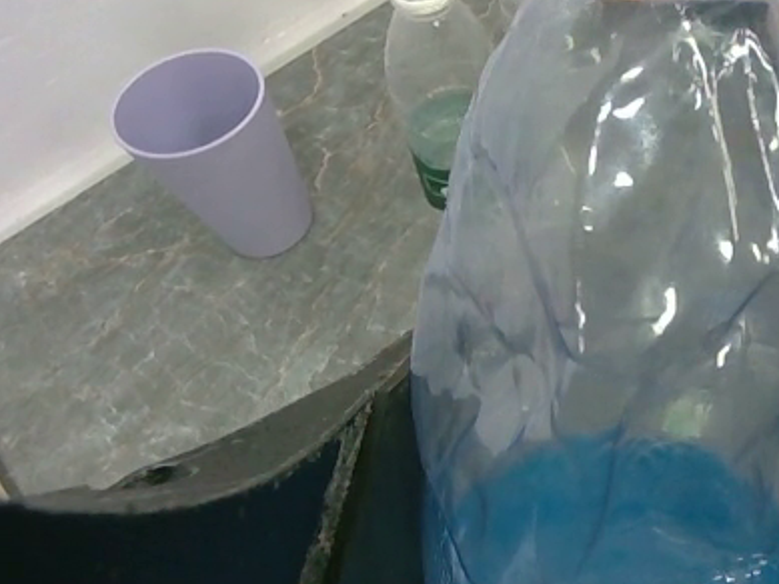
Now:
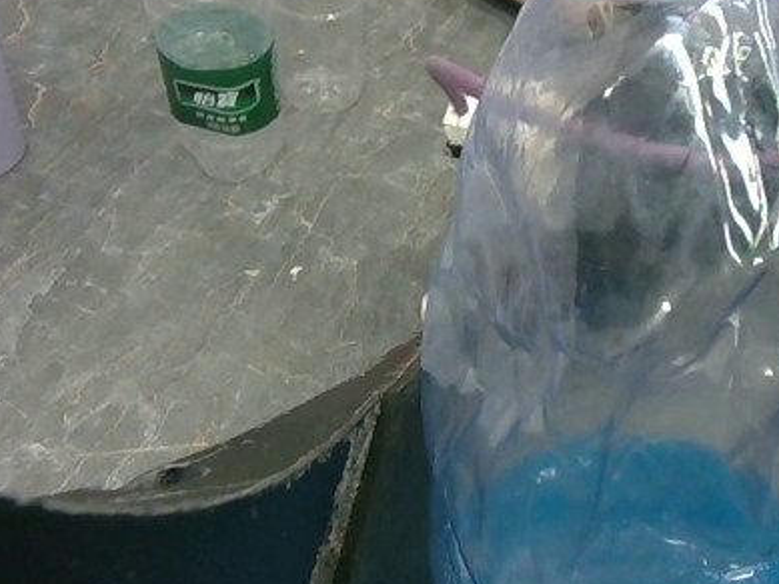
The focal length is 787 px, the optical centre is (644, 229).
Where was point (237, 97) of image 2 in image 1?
hidden
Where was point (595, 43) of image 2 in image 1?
moved
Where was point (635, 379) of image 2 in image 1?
moved
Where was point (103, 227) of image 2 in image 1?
[369, 302]
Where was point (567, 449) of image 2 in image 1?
moved
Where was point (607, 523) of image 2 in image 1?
moved
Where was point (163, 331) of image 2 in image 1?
hidden
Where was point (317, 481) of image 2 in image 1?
on the gripper
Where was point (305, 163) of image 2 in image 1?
hidden
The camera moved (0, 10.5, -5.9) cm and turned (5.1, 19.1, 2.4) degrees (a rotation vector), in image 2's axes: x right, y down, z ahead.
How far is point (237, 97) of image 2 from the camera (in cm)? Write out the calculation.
Same point in image 1: hidden, so can't triangulate
Estimated depth ≈ 47.8 cm
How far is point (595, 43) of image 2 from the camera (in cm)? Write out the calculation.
Same point in image 1: it moved, so can't triangulate
Estimated depth ≈ 8.0 cm
